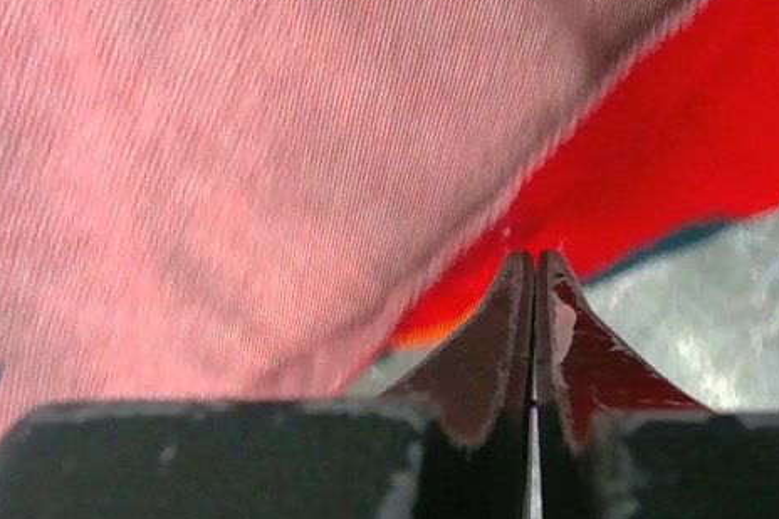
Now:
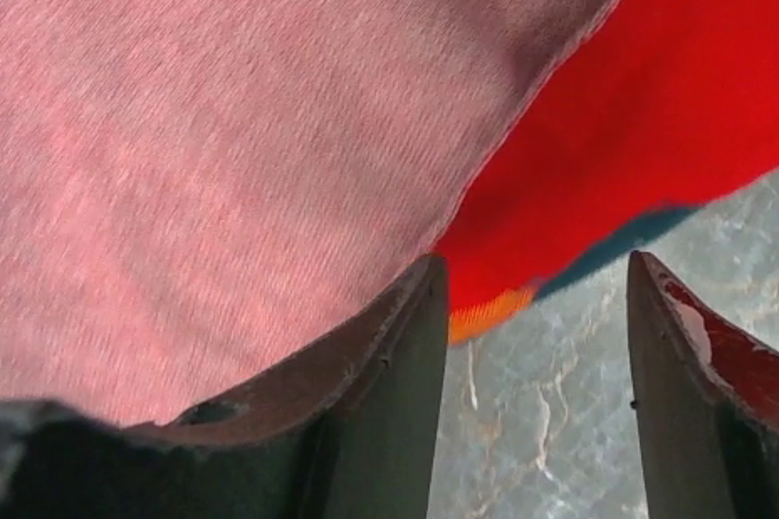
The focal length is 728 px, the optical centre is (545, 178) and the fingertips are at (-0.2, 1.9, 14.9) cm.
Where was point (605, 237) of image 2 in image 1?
[647, 240]
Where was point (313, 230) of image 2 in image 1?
[348, 205]
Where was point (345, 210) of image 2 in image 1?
[385, 187]
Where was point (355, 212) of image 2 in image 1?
[396, 190]
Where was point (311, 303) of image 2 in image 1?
[331, 279]
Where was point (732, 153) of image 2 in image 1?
out of view
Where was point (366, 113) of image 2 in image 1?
[426, 83]
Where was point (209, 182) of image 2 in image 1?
[242, 141]
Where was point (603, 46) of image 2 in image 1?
[684, 40]
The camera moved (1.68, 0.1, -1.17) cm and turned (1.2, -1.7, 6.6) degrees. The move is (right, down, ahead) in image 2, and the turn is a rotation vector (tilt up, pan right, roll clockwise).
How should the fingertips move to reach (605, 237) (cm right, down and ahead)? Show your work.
Same point in image 1: (647, 240)
Lens distortion: small
Without the rotation = (647, 240) rotated by (-1.2, 1.7, -6.6) degrees = (677, 242)
Shift in x = 677 - 605 = 72 px
Pixels from centre = 677 - 545 = 132 px
Depth = (focal length × move right - pixels from centre × move ahead) / shift = (728 × 1.68 - 132 × (-1.17)) / 72 = (1223.04 - (-154.44)) / 72 = 1377.48 / 72 = 19.1 cm
Right of the camera = (x - centre x) × depth / focal length = (605 - 545) × 19.1 / 728 = 1.6 cm
Down from the camera = (y - centre y) × depth / focal length = (237 - 178) × 19.1 / 728 = 1.5 cm
Offset = (right, down, depth) - fingertips = (1.6, 1.5, 19.1) - (-0.2, 1.9, 14.9) = (1.8, -0.4, 4.2) cm
Is that point where the fingertips would close? no
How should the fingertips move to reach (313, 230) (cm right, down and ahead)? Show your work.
Same point in image 1: (348, 205)
Lens distortion: small
Without the rotation = (348, 205) rotated by (-1.2, 1.7, -6.6) degrees = (376, 241)
Shift in x = 376 - 313 = 63 px
Pixels from centre = 376 - 545 = -169 px
Depth = (focal length × move right - pixels from centre × move ahead) / shift = (728 × 1.68 - (-169) × (-1.17)) / 63 = (1223.04 - 197.73) / 63 = 1025.31 / 63 = 16.3 cm
Right of the camera = (x - centre x) × depth / focal length = (313 - 545) × 16.3 / 728 = -5.2 cm
Down from the camera = (y - centre y) × depth / focal length = (230 - 178) × 16.3 / 728 = 1.2 cm
Offset = (right, down, depth) - fingertips = (-5.2, 1.2, 16.3) - (-0.2, 1.9, 14.9) = (-5.0, -0.7, 1.4) cm
Is that point where the fingertips would close? maybe
